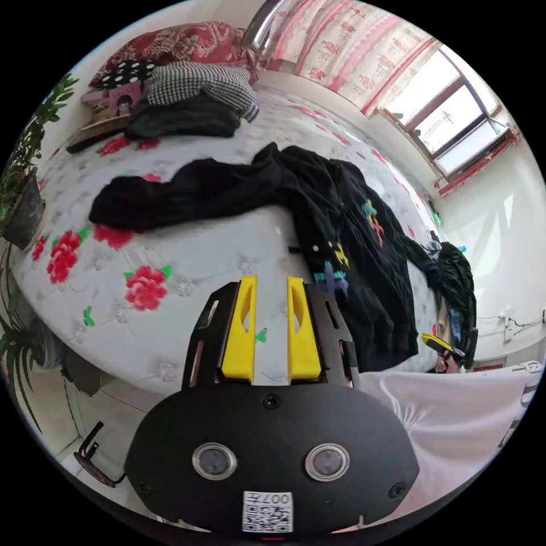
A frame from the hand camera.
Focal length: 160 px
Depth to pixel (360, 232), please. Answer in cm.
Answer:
It's about 44.0 centimetres away.
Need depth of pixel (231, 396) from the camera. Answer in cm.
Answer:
It's roughly 4.7 centimetres from the lens.
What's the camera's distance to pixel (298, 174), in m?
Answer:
0.402 metres from the camera.
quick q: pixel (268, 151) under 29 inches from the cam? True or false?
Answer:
True.
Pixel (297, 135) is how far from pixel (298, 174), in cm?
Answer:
approx 44.5 centimetres
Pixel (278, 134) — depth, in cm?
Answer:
The camera is 53.6 centimetres from pixel (278, 134).
